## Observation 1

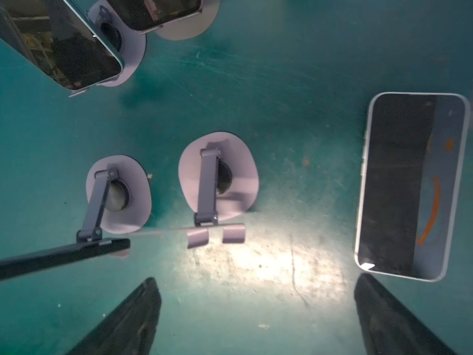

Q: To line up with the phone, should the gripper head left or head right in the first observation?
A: right
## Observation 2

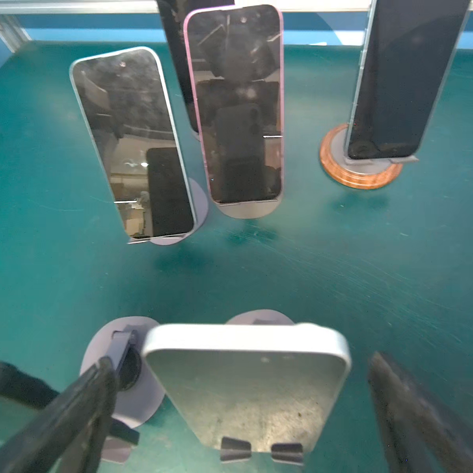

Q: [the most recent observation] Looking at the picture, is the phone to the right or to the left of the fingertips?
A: right
